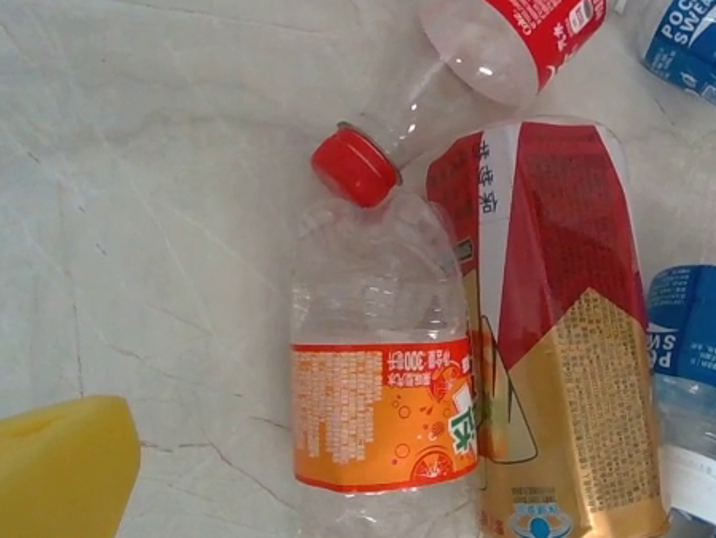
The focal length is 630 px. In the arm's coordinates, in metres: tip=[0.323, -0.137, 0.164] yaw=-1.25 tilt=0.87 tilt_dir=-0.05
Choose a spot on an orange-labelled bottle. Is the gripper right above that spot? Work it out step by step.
Orange-labelled bottle: pixel (381, 414)
Spot straight below the gripper: (304, 422)
Offset right in the picture ≈ 0.019 m
Offset up in the picture ≈ 0.002 m
Picture right, in the arm's axes = (cos(yaw), sin(yaw)) = (cos(-1.25), sin(-1.25)) = (0.315, -0.949)
Picture up, in the arm's axes = (-sin(yaw), cos(yaw)) = (0.949, 0.315)
Move = offset right · picture right + offset up · picture up = 0.019 · (0.315, -0.949) + 0.002 · (0.949, 0.315) = (0.008, -0.017) m
Target = tip + move = (0.323, -0.137) + (0.008, -0.017) = (0.331, -0.154) m
Distance to move = √(0.008² + (-0.017)²) = 0.019 m
Lined up (within 0.02 m)? 0.019 < 0.02, so yes
